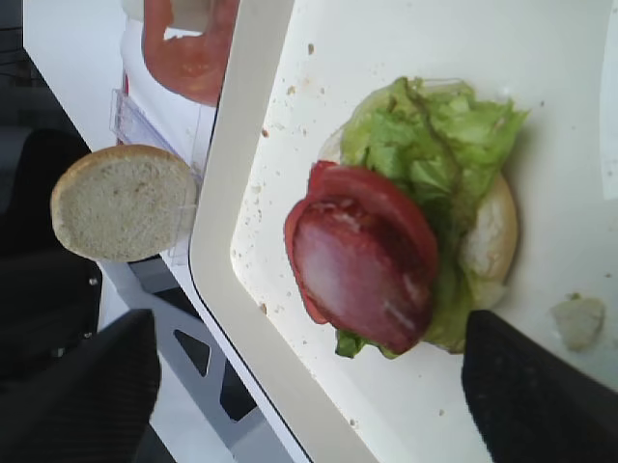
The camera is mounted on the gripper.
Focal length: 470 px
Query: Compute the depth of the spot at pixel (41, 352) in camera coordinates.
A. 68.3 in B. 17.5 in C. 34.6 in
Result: B.
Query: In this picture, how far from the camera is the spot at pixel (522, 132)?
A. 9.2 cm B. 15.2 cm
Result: B.
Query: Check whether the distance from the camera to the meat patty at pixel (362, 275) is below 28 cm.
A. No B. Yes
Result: B.
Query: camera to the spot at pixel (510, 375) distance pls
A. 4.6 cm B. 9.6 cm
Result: B.
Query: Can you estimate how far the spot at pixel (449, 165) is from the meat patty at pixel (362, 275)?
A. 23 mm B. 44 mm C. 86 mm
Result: B.
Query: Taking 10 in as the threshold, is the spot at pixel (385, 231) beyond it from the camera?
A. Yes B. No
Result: B.
